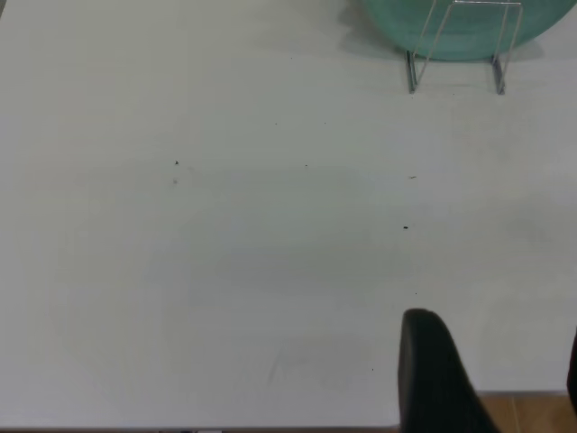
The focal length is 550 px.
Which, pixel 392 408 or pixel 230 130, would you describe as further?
pixel 230 130

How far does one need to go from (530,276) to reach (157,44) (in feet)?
1.385

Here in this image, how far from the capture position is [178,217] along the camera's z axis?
0.487 m

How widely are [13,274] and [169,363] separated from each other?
0.158m

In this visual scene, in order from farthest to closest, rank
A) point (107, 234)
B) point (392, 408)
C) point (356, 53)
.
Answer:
point (356, 53) > point (107, 234) > point (392, 408)

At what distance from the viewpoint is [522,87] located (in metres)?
0.540

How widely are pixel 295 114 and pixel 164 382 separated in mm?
271

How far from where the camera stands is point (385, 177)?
0.500 metres

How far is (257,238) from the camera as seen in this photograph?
1.562 feet

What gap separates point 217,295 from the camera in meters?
0.454

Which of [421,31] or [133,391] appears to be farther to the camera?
[421,31]

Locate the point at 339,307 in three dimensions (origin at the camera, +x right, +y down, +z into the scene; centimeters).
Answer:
(3.6, 6.8, 44.7)

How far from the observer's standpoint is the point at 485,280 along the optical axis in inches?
17.89

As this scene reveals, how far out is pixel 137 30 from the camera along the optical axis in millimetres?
584

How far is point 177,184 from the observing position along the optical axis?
1.645 feet

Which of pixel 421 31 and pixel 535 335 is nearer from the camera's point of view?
pixel 535 335

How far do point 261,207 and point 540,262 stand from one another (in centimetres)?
23.8

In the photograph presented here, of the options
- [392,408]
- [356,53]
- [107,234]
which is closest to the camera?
[392,408]

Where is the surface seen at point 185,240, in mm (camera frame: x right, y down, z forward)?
(-94, 15, 477)

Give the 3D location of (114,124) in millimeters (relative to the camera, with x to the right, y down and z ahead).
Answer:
(-173, -95, 532)

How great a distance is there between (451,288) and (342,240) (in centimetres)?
9.7

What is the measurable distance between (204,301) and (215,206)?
8.9 cm

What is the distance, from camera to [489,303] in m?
0.446
